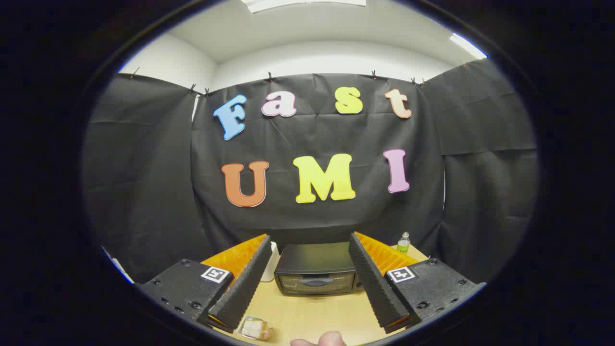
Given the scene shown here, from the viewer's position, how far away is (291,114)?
3.240 ft

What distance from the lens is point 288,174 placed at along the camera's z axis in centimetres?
94.3

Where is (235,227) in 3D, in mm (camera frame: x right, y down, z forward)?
(-477, 349, 869)

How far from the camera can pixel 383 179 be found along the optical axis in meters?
0.941

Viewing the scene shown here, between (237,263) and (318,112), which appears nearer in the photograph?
(237,263)

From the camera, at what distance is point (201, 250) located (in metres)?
0.769

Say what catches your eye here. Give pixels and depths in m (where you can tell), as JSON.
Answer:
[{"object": "worktop", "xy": [307, 312]}, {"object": "toaster oven", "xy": [315, 269], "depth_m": 0.447}]

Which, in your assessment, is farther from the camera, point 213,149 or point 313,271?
point 213,149

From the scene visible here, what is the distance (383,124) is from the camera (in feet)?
3.310

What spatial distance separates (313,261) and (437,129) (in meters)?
1.454

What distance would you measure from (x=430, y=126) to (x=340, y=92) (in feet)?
2.725

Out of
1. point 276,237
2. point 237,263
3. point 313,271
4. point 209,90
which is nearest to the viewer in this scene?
point 237,263

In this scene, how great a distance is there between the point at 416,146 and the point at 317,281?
117.7 cm

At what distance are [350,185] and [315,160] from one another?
27.4cm

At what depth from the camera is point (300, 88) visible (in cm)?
101.7

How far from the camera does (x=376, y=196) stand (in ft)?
3.031

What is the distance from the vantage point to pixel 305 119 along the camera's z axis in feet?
3.240

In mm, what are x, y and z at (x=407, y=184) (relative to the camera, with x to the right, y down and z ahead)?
(656, 39, 938)
